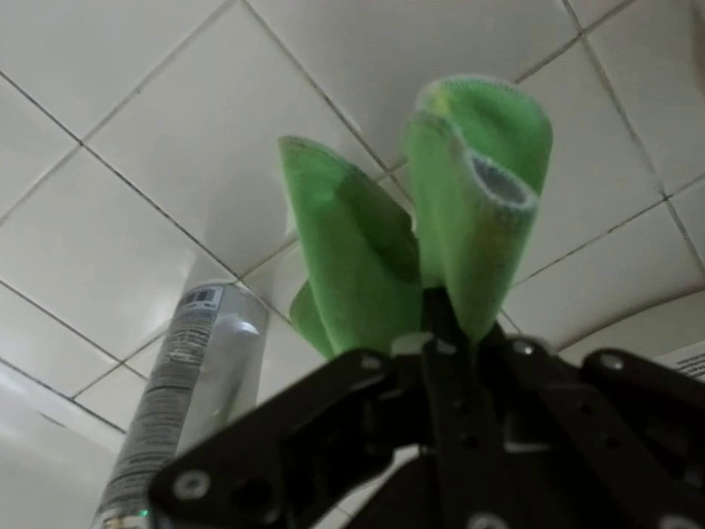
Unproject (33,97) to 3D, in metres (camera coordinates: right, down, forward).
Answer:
(-0.154, -0.081, 0.262)

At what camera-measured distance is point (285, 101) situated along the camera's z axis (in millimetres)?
265

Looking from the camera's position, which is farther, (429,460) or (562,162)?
(562,162)

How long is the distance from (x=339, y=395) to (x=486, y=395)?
2.9 cm

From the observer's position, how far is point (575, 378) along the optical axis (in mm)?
120

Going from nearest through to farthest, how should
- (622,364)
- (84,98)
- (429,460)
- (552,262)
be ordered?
(429,460)
(622,364)
(84,98)
(552,262)

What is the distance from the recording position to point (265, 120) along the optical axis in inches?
10.65

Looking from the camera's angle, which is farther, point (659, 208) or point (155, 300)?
point (155, 300)

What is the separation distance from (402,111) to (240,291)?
13.9 cm

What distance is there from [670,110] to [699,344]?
126mm

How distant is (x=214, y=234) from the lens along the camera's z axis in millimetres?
308

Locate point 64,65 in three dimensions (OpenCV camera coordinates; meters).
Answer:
(-0.135, -0.093, 0.254)

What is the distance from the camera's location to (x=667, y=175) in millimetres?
293

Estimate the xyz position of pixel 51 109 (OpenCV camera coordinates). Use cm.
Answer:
(-14.7, -7.6, 26.6)

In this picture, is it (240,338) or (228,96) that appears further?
(240,338)

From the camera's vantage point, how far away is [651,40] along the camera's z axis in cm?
25.2

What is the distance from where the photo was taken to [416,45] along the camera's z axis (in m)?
0.252

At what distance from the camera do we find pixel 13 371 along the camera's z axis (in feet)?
1.192

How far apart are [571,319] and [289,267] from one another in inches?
7.34

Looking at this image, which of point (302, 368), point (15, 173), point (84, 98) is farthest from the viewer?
point (302, 368)

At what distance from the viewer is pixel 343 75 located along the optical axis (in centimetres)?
25.9

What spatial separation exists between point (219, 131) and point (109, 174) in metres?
0.065

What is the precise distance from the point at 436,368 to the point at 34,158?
0.838ft
